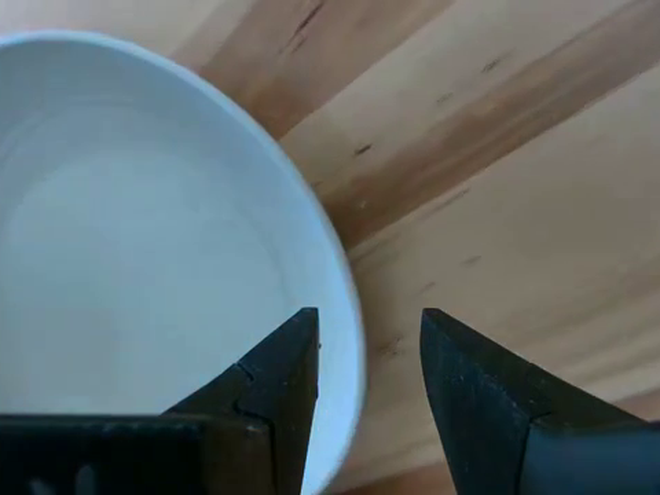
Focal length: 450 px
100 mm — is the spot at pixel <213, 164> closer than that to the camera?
No
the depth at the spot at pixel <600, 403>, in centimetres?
6.2
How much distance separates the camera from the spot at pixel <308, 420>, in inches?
3.4
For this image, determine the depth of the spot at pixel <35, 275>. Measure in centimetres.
20.1
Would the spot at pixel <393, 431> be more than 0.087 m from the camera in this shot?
Yes
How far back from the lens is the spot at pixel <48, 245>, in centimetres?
19.6
